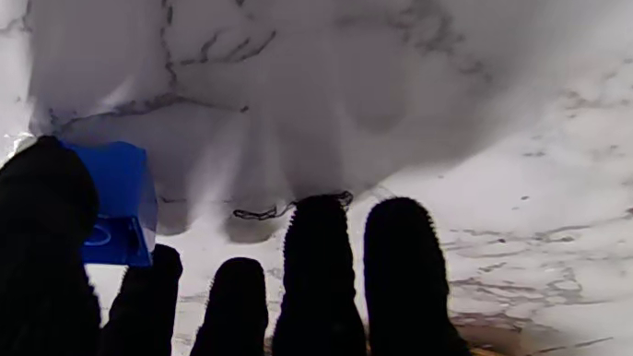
The depth of the point at 348,52 is 11 cm.
In the depth comparison of the point at 162,68 and the point at 216,211, the closer one is the point at 162,68.
The camera is separated from the point at 615,250 by 20 cm.
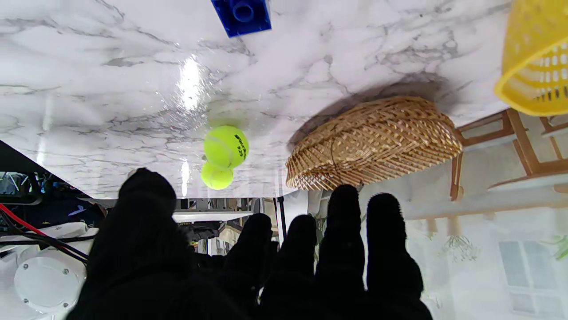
The depth of the point at 41,159 is 44 cm.
In the depth comparison of the point at 190,116 and the point at 407,301, the closer one is the point at 407,301.
The camera is separated from the point at 88,22 by 18 cm.
